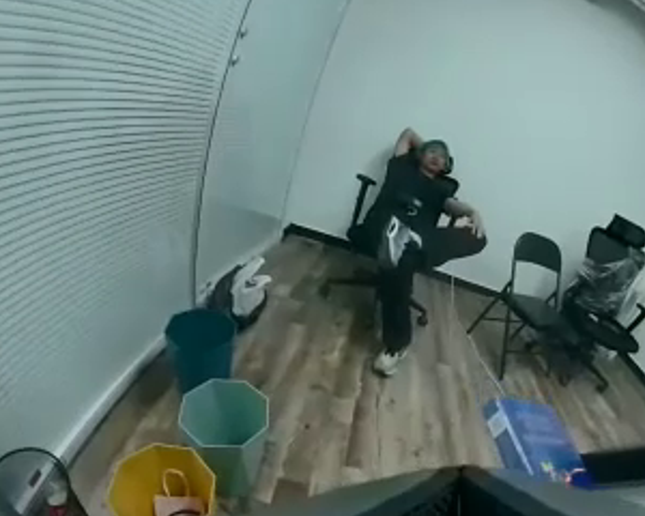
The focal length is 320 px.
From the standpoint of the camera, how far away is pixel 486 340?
6.094 feet

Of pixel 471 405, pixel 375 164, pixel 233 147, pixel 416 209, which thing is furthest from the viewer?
pixel 375 164

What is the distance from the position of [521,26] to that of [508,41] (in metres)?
0.156

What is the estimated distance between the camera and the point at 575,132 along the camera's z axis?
1.877 metres

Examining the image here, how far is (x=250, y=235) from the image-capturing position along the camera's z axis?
80.34 inches

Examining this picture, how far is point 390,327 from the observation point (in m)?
1.455

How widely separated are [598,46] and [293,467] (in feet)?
10.319

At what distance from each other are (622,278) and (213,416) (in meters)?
2.451

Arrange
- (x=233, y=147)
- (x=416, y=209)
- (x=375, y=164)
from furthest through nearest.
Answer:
(x=375, y=164) → (x=416, y=209) → (x=233, y=147)

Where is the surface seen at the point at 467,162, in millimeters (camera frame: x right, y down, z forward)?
(996, -736, 2185)

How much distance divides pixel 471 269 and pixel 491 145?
1003mm

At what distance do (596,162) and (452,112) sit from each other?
1.206 m

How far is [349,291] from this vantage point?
210.8 cm

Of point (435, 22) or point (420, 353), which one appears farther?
point (435, 22)

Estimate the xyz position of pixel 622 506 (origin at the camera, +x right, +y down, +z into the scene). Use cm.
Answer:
(6.4, 5.8, 3.8)

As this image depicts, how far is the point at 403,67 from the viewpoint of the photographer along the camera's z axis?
2112mm

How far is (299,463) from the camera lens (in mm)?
965

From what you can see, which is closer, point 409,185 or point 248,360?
point 248,360

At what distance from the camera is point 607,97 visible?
5.649ft

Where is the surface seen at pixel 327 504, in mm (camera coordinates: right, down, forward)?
(-3, 61, 71)

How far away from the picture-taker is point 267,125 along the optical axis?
5.731ft

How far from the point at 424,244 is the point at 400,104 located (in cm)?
130.9

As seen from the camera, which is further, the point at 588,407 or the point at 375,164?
the point at 375,164
